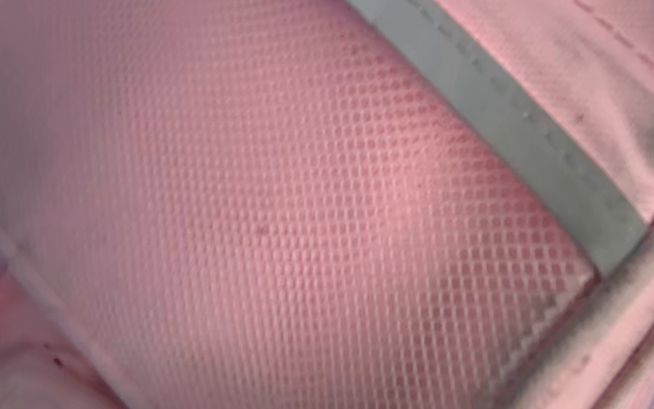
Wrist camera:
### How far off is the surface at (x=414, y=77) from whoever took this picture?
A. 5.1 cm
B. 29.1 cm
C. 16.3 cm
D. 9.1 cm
D.

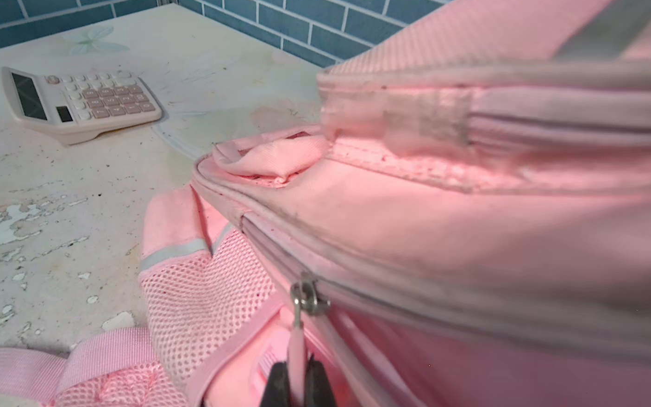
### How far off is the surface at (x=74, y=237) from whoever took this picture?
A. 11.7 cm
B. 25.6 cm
B.

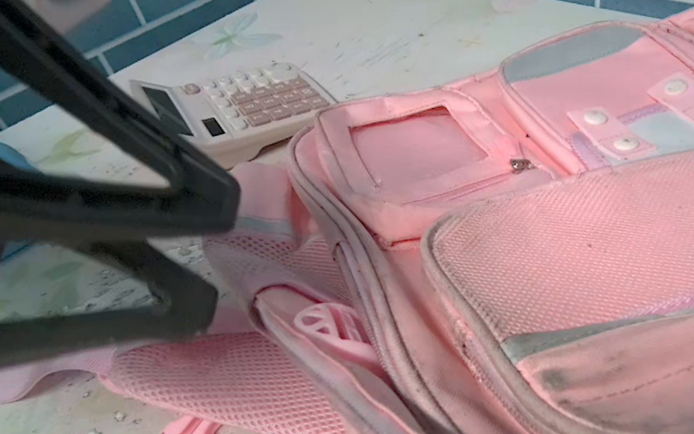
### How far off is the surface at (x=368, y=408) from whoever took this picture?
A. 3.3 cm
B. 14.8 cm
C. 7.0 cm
B.

